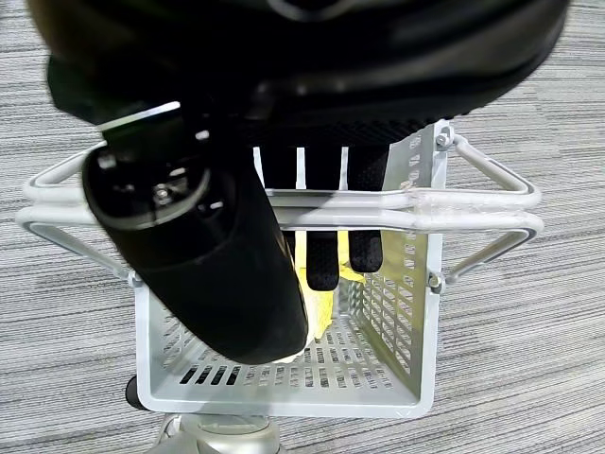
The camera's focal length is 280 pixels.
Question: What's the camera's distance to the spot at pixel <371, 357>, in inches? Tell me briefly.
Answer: The spot at pixel <371, 357> lies at roughly 12.9 inches from the camera.

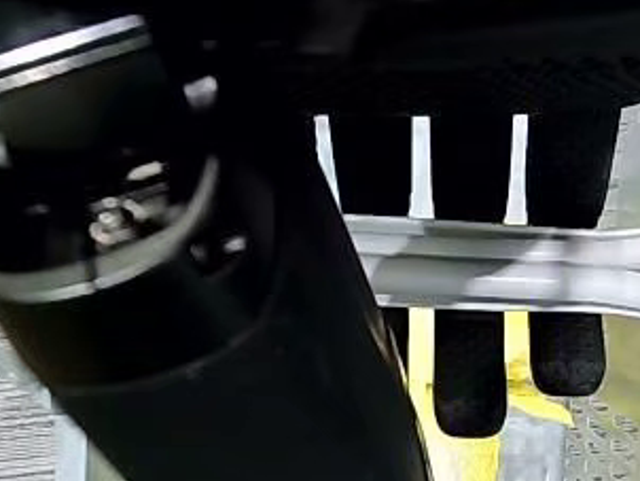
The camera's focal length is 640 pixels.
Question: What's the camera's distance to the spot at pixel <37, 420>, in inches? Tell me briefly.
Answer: The spot at pixel <37, 420> lies at roughly 26.8 inches from the camera.

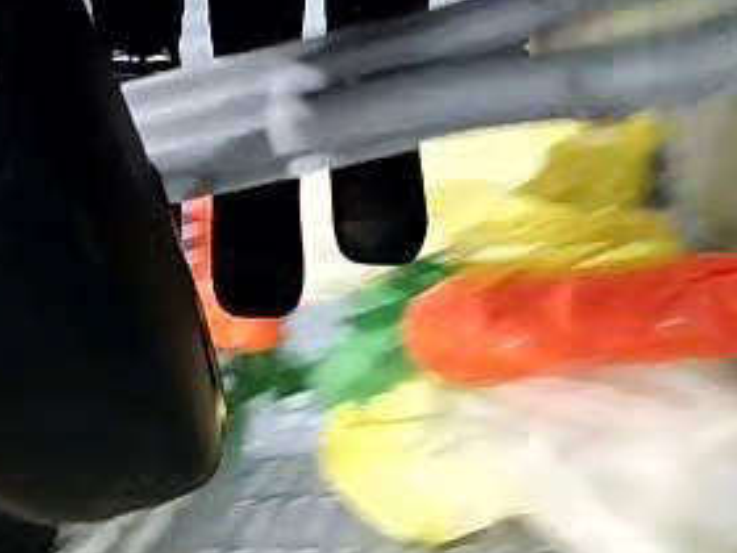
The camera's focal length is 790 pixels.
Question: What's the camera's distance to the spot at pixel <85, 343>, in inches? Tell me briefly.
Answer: The spot at pixel <85, 343> lies at roughly 2.6 inches from the camera.

